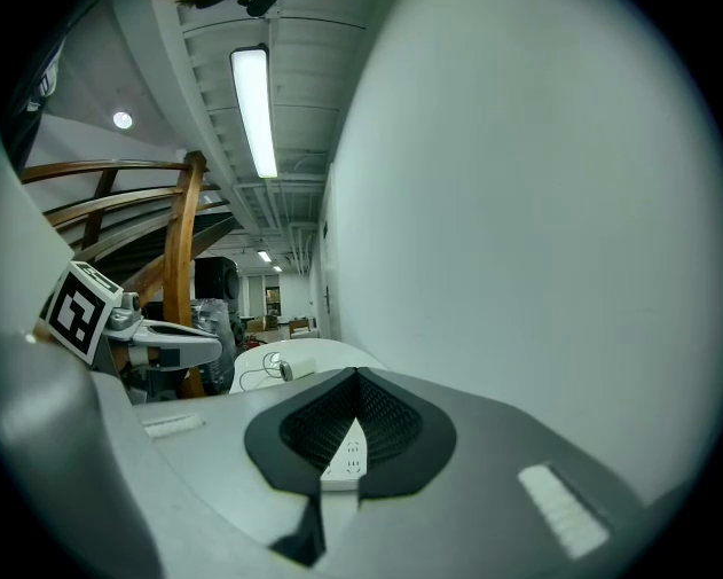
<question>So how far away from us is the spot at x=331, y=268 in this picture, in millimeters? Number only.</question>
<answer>1513</answer>
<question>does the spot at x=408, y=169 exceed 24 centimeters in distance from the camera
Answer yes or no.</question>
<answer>yes</answer>
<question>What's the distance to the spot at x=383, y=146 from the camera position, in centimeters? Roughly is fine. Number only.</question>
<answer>47</answer>
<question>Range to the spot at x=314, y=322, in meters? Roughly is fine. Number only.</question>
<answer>4.39</answer>
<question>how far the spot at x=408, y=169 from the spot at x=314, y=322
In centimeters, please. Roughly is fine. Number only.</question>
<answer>439</answer>
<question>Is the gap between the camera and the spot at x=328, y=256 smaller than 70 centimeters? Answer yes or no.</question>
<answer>no</answer>
